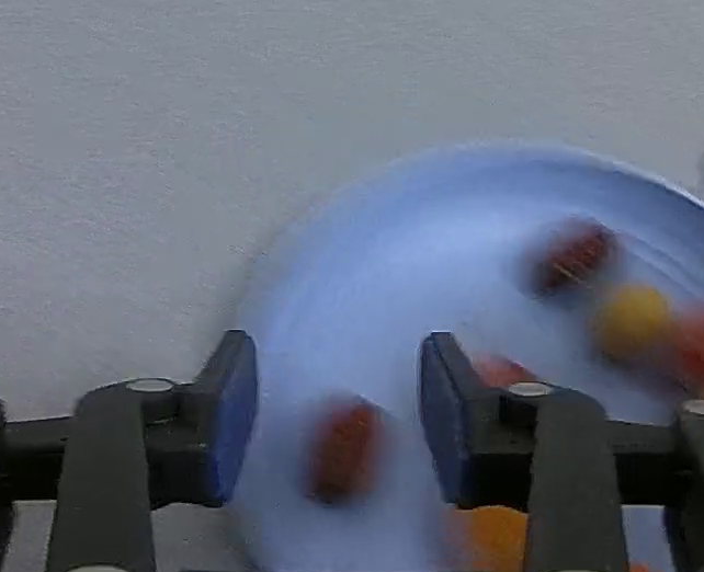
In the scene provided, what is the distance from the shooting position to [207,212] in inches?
11.17

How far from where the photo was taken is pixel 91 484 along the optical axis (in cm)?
8.2

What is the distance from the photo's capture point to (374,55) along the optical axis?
0.33 meters

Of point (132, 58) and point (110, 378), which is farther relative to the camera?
point (132, 58)

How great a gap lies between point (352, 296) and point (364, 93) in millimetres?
100

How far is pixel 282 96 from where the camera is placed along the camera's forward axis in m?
0.32

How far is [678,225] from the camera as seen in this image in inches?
10.95

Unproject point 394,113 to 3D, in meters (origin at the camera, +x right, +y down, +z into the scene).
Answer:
(0.017, -0.068, 0.317)

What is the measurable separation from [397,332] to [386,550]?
7.1cm

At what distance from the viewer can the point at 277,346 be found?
0.793 feet

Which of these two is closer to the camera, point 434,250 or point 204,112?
point 434,250

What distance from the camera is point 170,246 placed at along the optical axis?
0.28 metres

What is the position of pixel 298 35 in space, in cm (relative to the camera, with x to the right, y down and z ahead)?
(-2.3, -10.6, 33.5)

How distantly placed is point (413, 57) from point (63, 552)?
0.29 metres

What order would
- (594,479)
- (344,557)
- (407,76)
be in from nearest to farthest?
(594,479) → (344,557) → (407,76)

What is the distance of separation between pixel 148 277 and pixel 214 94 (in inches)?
3.42

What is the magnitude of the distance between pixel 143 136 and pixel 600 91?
7.60 inches

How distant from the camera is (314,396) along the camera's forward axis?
0.804ft

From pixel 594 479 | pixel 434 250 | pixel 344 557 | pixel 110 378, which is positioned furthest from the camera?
pixel 434 250

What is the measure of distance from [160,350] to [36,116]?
114 millimetres

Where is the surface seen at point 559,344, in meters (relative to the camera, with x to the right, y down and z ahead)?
(0.069, 0.021, 0.266)

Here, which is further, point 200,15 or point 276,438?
point 200,15

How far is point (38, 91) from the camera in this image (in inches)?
11.95
